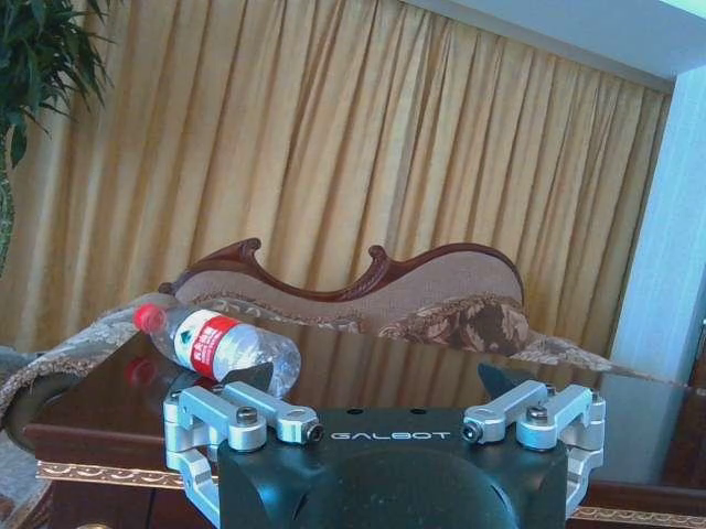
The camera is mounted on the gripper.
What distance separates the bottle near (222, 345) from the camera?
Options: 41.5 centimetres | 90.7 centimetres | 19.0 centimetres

41.5 centimetres

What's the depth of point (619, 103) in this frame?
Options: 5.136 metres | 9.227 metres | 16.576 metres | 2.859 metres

2.859 metres

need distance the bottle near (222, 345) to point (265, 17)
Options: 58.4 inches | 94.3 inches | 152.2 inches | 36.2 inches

94.3 inches

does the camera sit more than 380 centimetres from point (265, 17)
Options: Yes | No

No

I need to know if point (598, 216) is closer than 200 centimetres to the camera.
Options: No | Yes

No

